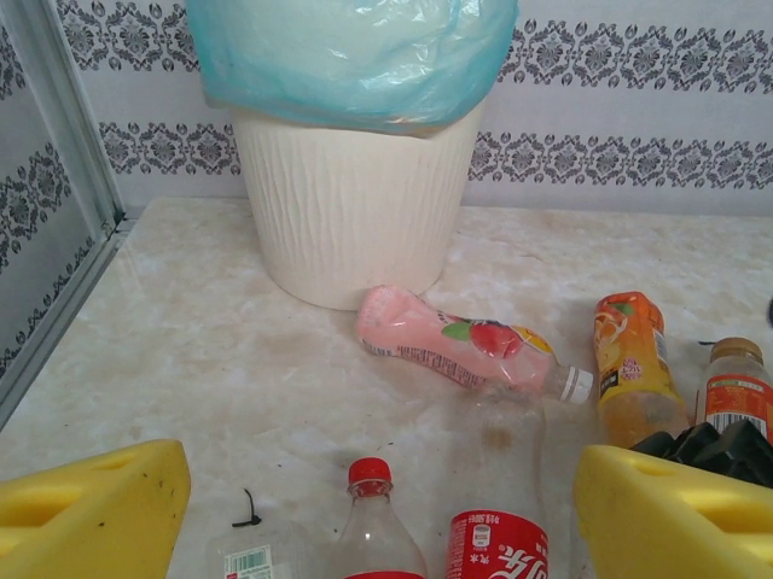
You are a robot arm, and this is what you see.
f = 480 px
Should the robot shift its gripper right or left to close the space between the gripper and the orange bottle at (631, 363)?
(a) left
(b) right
(b) right
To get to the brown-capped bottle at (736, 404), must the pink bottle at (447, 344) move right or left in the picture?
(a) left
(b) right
(b) right
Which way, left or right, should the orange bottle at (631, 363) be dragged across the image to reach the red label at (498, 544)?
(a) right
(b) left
(b) left
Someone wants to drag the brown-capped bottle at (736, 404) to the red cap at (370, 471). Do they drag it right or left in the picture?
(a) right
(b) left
(b) left
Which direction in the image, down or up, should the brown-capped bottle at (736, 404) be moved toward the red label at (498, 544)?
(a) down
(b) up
(a) down
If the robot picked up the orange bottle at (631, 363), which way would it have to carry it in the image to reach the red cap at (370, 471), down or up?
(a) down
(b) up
(a) down
